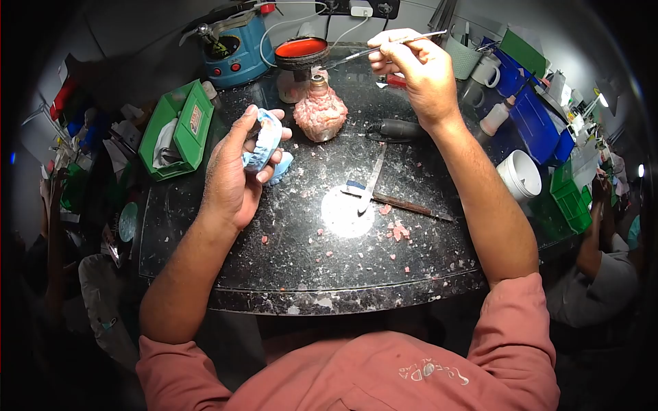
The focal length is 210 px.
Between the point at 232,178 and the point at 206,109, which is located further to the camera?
the point at 206,109

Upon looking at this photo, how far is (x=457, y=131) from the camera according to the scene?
189 millimetres

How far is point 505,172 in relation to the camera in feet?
0.916

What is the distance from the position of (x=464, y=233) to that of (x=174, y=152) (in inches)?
19.16

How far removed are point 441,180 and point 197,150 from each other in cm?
42.1

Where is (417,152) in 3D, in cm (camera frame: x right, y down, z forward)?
(14.0, -9.4, 32.7)

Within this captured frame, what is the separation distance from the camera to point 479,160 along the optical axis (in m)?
0.188

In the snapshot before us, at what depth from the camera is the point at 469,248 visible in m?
0.276

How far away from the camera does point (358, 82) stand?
1.251ft

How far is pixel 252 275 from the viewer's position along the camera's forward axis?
10.24 inches

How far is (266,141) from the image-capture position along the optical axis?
0.194 metres

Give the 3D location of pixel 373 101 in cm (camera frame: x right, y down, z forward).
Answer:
(7.4, -20.4, 36.2)

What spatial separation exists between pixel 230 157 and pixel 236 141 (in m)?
0.019

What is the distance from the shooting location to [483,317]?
20.4cm

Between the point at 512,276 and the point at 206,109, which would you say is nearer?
the point at 512,276

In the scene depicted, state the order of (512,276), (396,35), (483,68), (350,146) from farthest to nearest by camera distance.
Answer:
1. (483,68)
2. (350,146)
3. (512,276)
4. (396,35)

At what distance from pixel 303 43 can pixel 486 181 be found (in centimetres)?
30.6

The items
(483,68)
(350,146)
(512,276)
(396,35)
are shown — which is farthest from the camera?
(483,68)

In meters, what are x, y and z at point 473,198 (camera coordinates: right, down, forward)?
(0.166, -0.012, 0.212)

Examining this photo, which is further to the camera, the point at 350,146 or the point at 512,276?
the point at 350,146

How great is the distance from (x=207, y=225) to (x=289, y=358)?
24.6cm

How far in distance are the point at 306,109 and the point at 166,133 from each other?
265 mm

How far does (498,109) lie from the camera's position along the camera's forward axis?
0.290m
